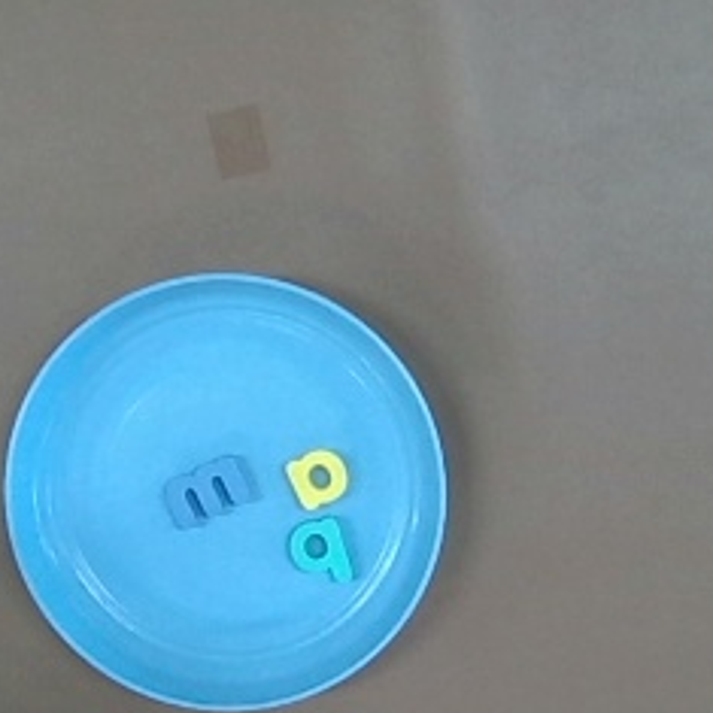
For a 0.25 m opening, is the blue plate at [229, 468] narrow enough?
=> yes
